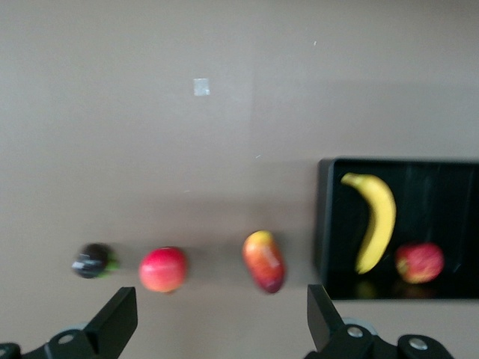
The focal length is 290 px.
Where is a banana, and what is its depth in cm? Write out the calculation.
Location: (371, 187)
Endpoints: (365, 174), (379, 259)
Apparent size = √((379 − 365)² + (259 − 174)²) = 86 px
Real size ≈ 16.3 cm
Distance from the camera = focal length × real size / apparent size = 290 × 16.3 / 86 = 55.0 cm
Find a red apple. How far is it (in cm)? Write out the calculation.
Location: (420, 262)
Endpoints: (418, 244), (421, 282)
Apparent size = √((421 − 418)² + (282 − 244)²) = 38 px
Real size ≈ 6.8 cm
Distance from the camera = focal length × real size / apparent size = 290 × 6.8 / 38 = 51.9 cm
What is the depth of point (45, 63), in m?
0.504
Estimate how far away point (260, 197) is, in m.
0.551
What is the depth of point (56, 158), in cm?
53.0
